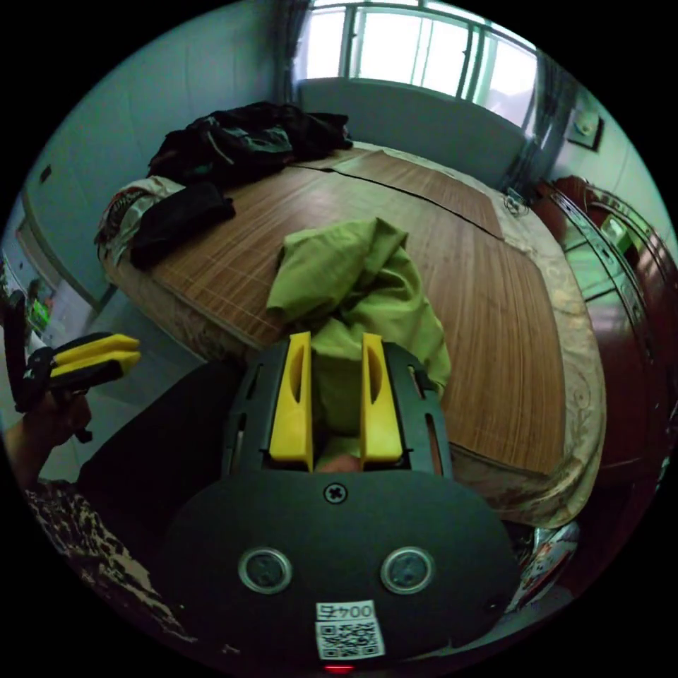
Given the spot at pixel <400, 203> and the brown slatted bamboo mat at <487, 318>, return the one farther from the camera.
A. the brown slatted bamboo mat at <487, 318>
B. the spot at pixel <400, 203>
B
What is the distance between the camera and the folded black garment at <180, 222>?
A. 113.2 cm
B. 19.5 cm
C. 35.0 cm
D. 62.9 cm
C
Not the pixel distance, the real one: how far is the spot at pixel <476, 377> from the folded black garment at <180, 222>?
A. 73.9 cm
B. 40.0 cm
A
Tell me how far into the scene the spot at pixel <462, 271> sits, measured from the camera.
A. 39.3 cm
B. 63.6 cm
A
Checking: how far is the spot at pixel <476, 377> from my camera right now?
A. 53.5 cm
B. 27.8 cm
B
